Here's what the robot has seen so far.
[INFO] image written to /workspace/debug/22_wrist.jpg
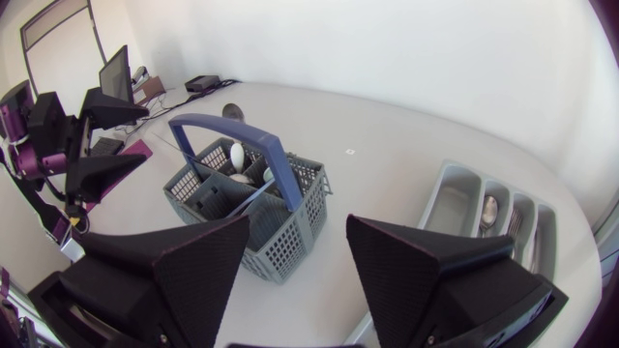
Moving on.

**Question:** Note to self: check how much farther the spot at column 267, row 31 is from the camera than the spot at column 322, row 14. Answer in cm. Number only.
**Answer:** 16.9

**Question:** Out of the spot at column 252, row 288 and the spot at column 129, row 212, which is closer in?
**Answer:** spot at column 252, row 288

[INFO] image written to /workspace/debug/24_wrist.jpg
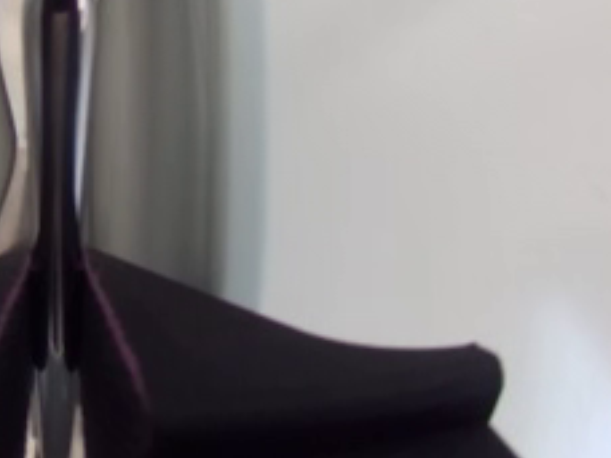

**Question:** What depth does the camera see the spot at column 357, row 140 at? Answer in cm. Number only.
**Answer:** 17.4

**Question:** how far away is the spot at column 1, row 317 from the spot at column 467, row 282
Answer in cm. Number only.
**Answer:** 15.5

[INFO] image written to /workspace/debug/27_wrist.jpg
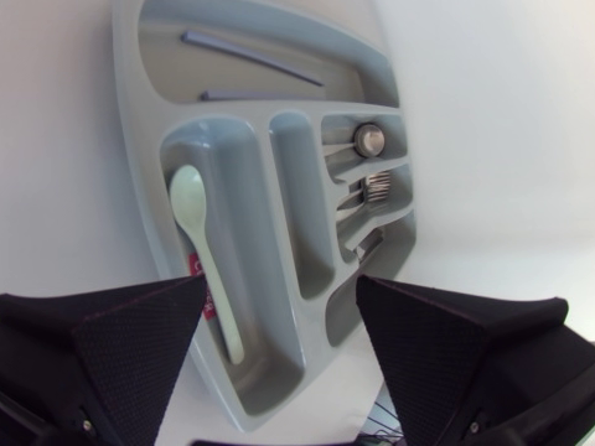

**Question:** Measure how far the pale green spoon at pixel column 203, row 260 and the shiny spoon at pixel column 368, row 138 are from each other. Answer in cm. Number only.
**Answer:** 26.8

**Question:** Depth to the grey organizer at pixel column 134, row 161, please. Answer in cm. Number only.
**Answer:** 10.2

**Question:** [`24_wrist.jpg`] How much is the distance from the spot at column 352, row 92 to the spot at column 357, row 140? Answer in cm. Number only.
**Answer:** 1.4

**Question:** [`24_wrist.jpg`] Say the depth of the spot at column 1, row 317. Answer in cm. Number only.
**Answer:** 6.1

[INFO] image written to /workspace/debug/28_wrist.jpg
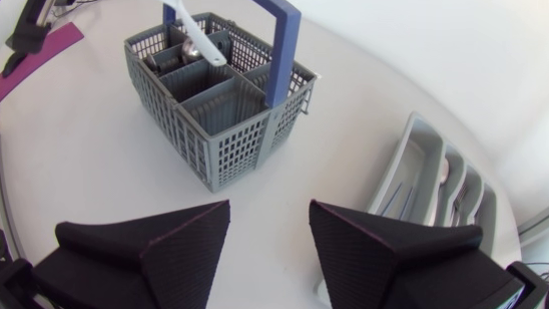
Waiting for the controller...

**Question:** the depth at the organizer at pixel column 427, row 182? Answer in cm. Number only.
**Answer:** 31.3

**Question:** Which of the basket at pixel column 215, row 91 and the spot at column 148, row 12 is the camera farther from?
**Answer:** spot at column 148, row 12

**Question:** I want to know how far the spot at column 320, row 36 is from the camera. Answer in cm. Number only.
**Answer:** 57.8

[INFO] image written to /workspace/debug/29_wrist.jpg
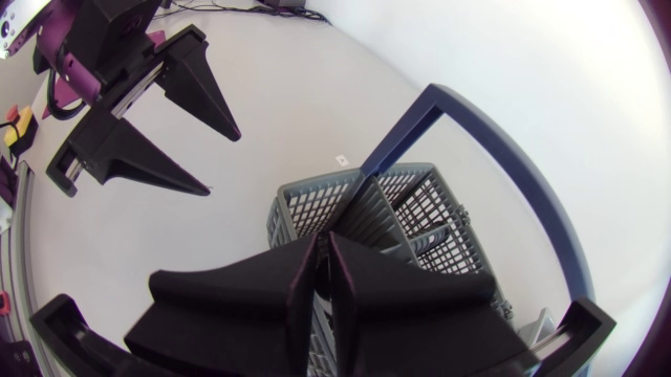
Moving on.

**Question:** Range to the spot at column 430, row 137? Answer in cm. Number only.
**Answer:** 45.9

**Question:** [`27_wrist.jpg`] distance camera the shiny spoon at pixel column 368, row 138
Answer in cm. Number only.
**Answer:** 34.1

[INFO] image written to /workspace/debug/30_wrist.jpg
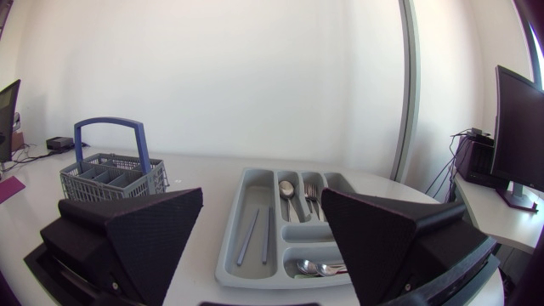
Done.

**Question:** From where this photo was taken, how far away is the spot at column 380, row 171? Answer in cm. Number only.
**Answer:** 85.9

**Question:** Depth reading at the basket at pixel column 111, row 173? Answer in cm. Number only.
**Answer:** 29.1

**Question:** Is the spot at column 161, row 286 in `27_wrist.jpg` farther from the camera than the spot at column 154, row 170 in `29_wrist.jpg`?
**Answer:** No.

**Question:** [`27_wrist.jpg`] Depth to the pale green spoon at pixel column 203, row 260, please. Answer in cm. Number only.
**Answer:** 15.8

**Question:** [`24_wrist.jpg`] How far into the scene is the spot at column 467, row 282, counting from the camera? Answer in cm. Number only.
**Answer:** 19.1

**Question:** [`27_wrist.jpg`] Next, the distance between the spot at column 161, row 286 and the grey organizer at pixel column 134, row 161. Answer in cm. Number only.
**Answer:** 5.8

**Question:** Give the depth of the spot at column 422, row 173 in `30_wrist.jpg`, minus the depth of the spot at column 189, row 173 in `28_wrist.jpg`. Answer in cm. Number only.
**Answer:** 57.2

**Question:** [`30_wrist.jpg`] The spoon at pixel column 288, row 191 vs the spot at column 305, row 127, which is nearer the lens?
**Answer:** spoon at pixel column 288, row 191

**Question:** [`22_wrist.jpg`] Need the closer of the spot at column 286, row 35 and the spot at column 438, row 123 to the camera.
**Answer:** spot at column 438, row 123

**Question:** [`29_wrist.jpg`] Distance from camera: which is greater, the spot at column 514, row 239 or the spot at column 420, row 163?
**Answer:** spot at column 514, row 239

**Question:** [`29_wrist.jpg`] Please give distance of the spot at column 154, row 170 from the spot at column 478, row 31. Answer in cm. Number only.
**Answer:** 63.5

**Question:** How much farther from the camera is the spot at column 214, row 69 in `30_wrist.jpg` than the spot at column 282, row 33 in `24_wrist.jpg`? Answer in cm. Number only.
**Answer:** 57.4

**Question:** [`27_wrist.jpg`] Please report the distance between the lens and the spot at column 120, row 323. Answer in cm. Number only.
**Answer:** 5.2

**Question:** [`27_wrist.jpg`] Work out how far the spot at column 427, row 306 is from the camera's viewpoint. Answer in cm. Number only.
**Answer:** 6.3

